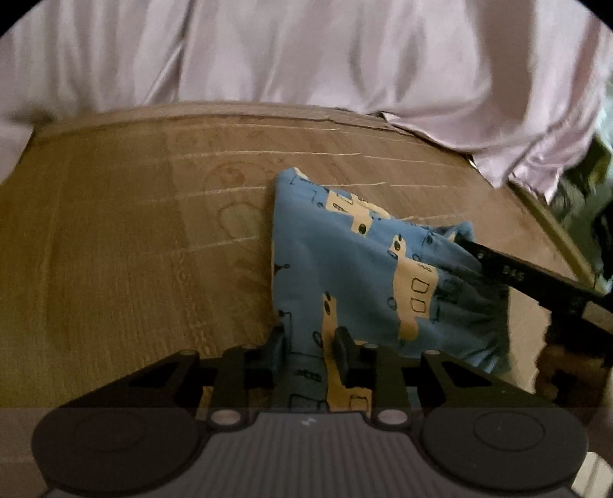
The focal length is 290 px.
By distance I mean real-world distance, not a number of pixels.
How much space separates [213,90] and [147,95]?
10.0 cm

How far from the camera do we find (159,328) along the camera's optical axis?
0.153 meters

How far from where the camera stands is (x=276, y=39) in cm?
31.3

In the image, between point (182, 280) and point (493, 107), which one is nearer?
point (182, 280)

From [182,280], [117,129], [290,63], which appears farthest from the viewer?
[290,63]

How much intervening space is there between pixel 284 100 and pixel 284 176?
0.253m

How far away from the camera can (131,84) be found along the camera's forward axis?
10.72 inches

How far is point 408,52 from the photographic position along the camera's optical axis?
1.278ft

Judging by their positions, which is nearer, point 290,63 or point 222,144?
point 222,144

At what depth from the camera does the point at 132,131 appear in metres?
0.259

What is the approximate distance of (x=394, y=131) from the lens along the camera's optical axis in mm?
495

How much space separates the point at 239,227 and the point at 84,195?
154 mm

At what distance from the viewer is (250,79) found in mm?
357

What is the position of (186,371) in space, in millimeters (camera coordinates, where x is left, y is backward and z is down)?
(39, -77, 35)

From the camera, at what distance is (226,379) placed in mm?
76

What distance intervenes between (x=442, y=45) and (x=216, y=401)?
594mm

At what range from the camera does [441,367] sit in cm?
7.7

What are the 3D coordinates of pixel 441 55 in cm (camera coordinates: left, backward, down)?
(-24.6, -38.2, -38.2)

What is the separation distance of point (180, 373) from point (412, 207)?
1.072ft

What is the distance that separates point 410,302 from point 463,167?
49.1cm

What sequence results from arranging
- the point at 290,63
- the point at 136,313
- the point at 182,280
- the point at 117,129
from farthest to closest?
the point at 290,63
the point at 117,129
the point at 182,280
the point at 136,313

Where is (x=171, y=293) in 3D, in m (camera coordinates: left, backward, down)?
(0.093, -0.170, 0.023)

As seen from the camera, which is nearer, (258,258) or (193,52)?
(258,258)
